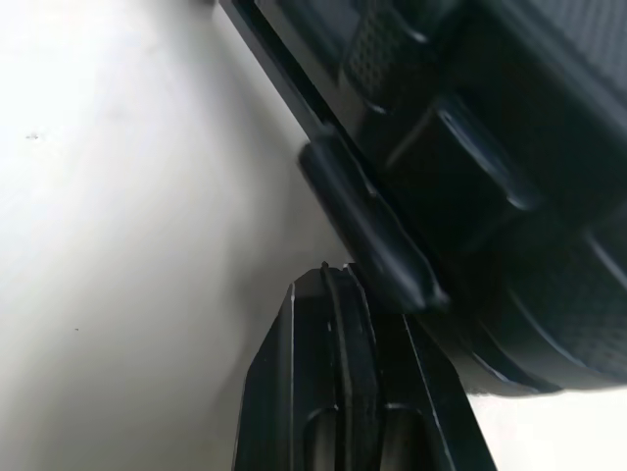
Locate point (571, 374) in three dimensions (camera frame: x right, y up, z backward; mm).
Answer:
(40, -22, -60)

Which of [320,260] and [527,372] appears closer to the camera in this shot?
[527,372]

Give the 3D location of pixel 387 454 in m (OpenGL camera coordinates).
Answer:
(0.011, -0.034, -0.059)

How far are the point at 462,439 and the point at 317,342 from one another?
2.5 centimetres

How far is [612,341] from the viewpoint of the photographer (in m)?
0.057

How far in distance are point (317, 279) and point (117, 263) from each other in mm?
53

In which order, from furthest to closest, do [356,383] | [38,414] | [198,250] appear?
[198,250]
[38,414]
[356,383]

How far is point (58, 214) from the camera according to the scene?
0.099 m

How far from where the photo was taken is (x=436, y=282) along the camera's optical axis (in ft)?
0.212

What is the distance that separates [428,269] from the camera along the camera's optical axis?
64 mm

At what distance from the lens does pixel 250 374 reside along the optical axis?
0.063 metres

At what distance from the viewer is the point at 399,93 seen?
5.9 centimetres

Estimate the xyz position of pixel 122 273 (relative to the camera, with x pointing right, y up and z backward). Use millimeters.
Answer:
(-47, -9, -95)

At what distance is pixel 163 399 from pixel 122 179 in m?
0.060

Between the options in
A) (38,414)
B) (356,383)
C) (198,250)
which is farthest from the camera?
(198,250)

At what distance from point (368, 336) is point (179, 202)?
6.7 cm

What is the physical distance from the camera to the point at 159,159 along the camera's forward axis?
11.1 cm

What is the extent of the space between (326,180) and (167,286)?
0.050 metres

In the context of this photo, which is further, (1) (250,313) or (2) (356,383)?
(1) (250,313)

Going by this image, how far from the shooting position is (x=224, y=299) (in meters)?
0.094

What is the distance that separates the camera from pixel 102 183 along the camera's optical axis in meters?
0.105

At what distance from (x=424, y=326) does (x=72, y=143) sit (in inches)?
4.20

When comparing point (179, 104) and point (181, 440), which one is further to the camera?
point (179, 104)
